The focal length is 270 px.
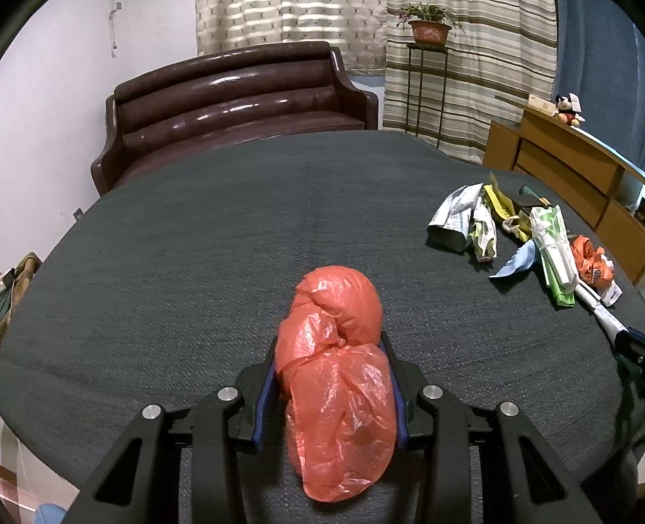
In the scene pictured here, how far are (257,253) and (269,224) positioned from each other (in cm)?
3.9

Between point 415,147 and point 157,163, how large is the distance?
147.6 cm

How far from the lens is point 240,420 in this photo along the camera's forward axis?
64 mm

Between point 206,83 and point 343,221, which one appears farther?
point 206,83

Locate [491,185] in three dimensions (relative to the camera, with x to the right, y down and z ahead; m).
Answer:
(0.165, -0.077, 0.213)

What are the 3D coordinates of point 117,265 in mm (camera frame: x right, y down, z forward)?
(-198, 0, 199)

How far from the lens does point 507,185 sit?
0.289 m

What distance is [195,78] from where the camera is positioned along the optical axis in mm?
1399

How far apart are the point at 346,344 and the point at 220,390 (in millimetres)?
46

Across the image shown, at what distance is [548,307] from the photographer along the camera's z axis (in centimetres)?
14.1

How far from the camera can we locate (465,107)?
1.536 m

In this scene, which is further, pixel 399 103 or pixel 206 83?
pixel 399 103

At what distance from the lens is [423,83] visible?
1540mm

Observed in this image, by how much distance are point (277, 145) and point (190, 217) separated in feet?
0.797

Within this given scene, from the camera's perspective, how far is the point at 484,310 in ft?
0.482

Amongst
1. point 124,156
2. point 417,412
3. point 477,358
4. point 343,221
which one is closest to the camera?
point 417,412

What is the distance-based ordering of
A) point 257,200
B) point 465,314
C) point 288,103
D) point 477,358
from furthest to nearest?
point 288,103
point 257,200
point 465,314
point 477,358

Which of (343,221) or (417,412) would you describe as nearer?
(417,412)

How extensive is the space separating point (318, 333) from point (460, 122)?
216.6 centimetres

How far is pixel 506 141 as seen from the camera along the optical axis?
3.871 feet

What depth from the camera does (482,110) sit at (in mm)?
1469

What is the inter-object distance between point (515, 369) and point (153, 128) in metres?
2.105

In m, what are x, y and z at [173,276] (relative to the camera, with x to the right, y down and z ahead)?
(-0.117, 0.010, 0.184)
